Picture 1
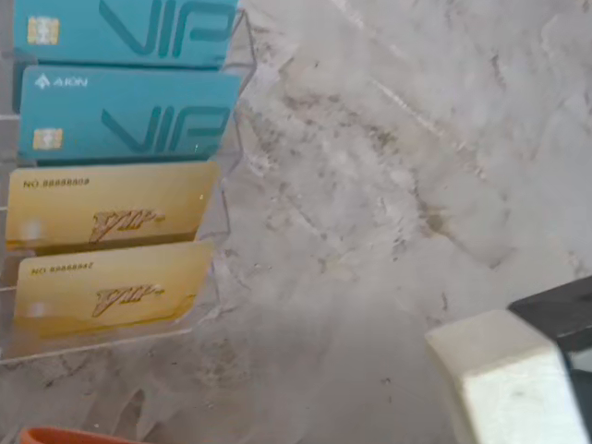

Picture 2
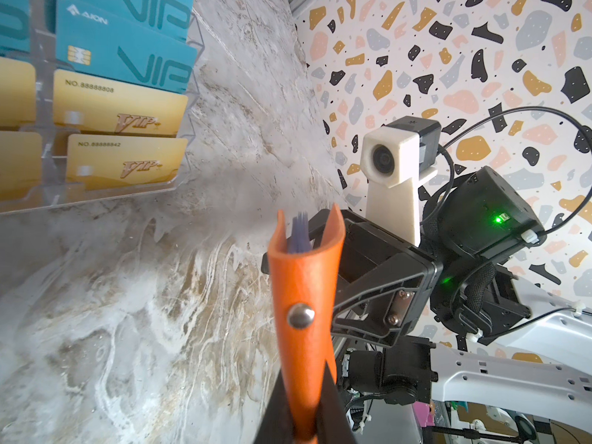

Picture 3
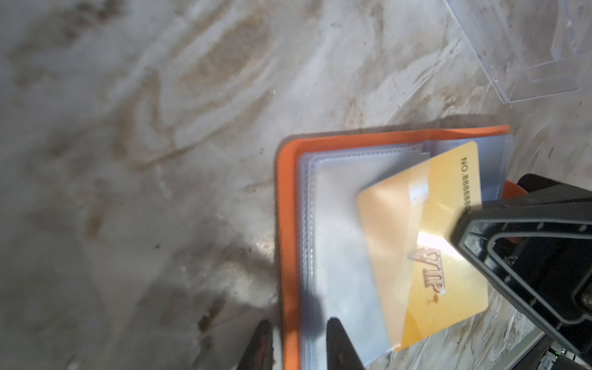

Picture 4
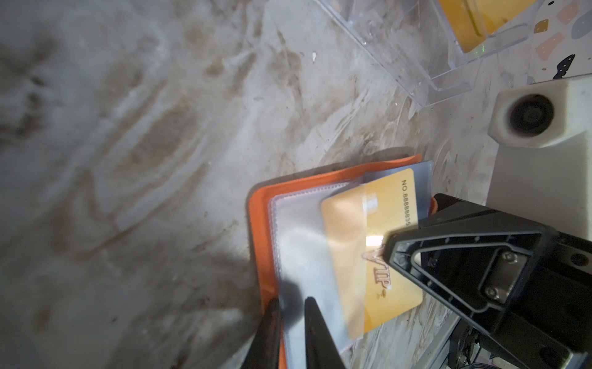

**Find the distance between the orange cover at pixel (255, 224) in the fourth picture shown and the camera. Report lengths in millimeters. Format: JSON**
{"value_mm": 86}

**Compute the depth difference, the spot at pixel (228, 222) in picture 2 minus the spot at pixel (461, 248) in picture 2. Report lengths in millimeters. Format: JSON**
{"value_mm": 94}

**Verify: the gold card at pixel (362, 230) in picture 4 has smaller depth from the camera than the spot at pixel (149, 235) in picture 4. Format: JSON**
{"value": false}

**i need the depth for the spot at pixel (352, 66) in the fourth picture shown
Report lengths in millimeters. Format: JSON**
{"value_mm": 112}

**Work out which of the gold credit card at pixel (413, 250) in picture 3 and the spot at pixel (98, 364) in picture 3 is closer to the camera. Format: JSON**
{"value": "spot at pixel (98, 364) in picture 3"}

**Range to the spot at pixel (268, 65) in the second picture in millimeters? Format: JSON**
{"value_mm": 481}

